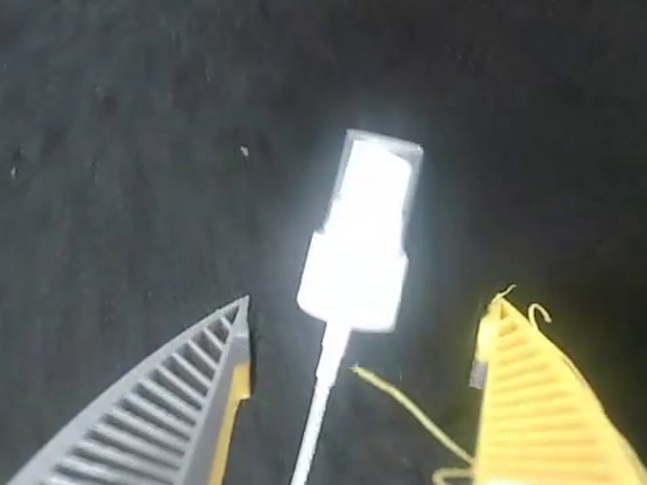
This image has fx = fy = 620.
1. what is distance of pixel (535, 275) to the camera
About 15.7 cm
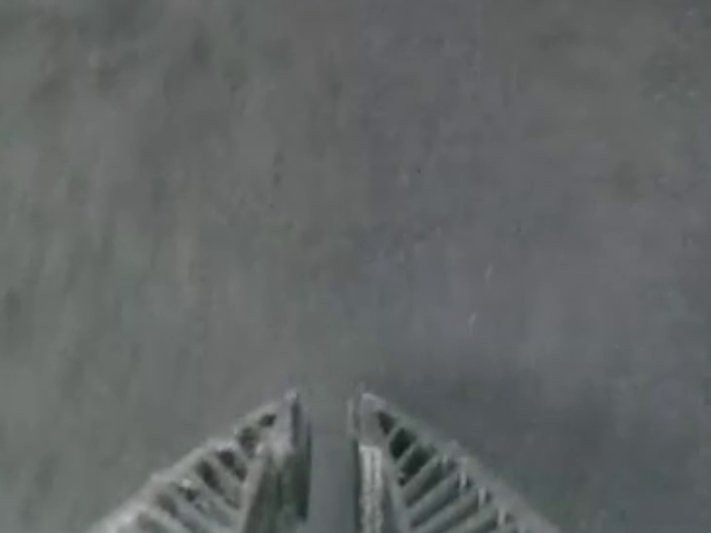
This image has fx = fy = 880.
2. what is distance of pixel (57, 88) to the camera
About 15.9 cm
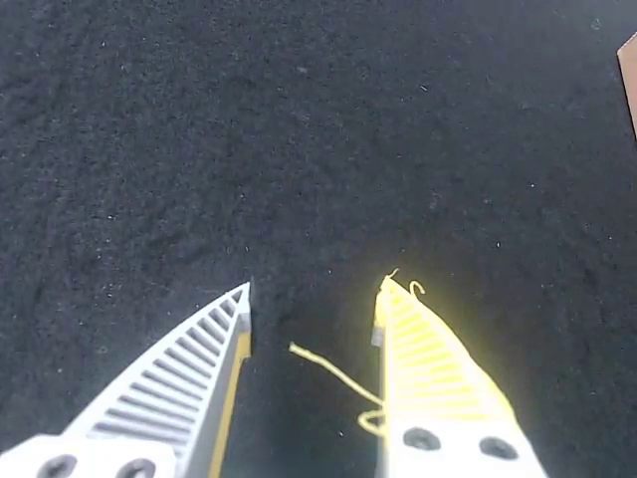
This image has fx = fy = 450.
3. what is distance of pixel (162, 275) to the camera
About 17.2 cm
